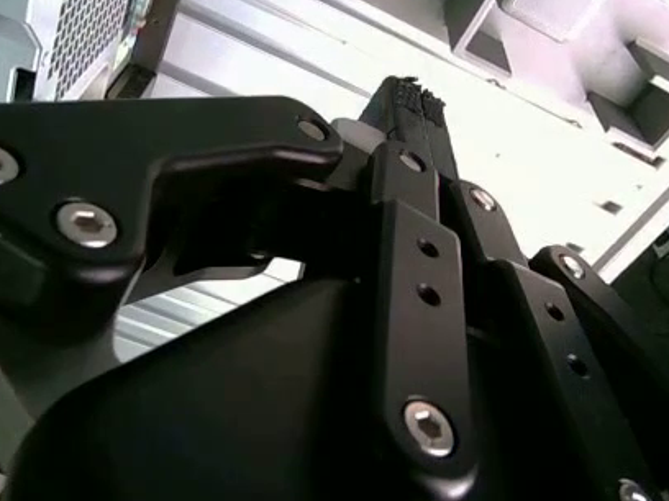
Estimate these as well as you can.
Which is more close to camera, the surface at (354, 280) or the surface at (77, 48)?
the surface at (354, 280)

Is the surface at (323, 390) less than 10 cm from the camera? (Y/N)
Y

Which is at a greater distance from the camera, the surface at (341, 72) or the surface at (125, 251)?
the surface at (341, 72)

Say which is more distant from the camera: the surface at (41, 393) or the surface at (174, 154).
the surface at (174, 154)

How far is the surface at (125, 251) from the surface at (341, 72)?
31.0 cm

Distance of the surface at (354, 280) relative to the surface at (323, 390)?
2.4 cm

